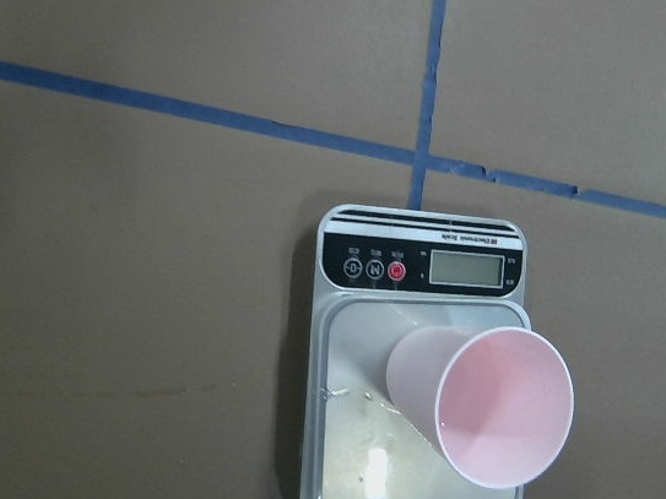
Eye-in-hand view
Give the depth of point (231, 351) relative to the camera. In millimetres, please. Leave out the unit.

354

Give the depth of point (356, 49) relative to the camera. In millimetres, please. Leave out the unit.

375

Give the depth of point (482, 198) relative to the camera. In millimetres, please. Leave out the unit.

405

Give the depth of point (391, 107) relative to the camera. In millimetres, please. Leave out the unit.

383

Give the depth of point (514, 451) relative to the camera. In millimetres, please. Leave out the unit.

306

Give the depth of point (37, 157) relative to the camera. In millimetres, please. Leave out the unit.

322

